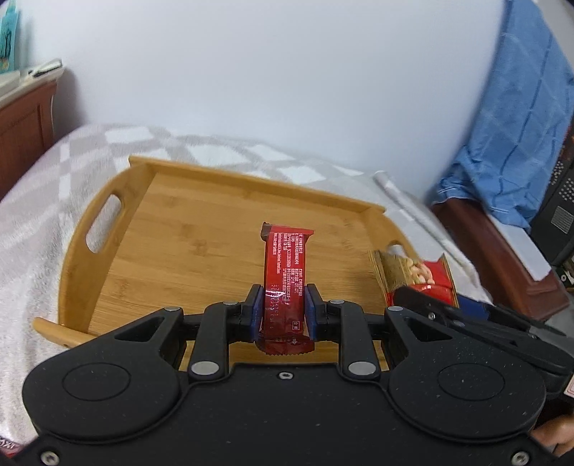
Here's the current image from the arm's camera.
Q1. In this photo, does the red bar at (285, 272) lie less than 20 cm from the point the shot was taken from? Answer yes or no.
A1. yes

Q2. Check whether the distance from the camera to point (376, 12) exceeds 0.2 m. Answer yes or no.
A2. yes

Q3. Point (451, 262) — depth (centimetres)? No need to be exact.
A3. I'd estimate 41 cm.

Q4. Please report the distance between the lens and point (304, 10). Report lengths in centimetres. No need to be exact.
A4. It's about 37 cm away.

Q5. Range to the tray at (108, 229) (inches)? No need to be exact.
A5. Looks like 9 in.

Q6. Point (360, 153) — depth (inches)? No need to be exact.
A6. Around 23 in.

